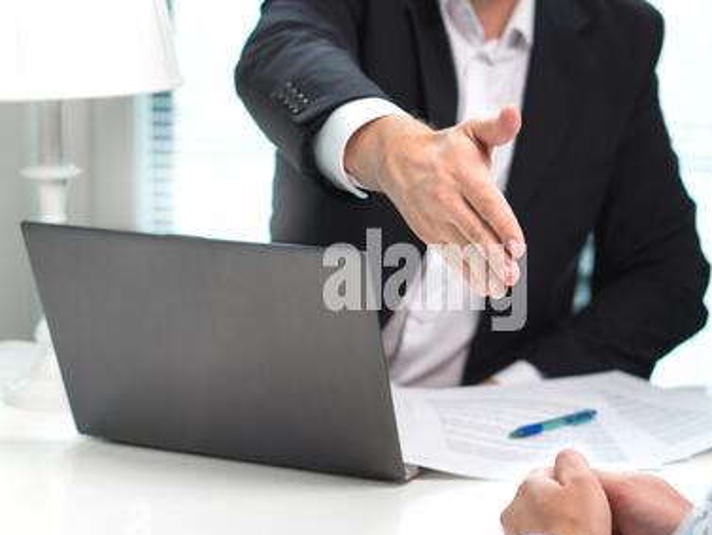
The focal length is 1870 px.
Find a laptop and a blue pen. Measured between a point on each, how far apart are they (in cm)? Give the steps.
Laptop: at (216, 352), depth ~ 168.5 cm
Blue pen: at (554, 424), depth ~ 179.7 cm
Difference across the image ~ 32.1 cm
Depth difference = 179.7 - 168.5 = 11.2 cm
Distance = sqrt(difference across the image**2 + depth difference**2) = sqrt(32.1**2 + 11.2**2) = 34.0 cm
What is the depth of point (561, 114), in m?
2.180
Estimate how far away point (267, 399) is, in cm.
168.4
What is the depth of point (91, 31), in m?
1.871
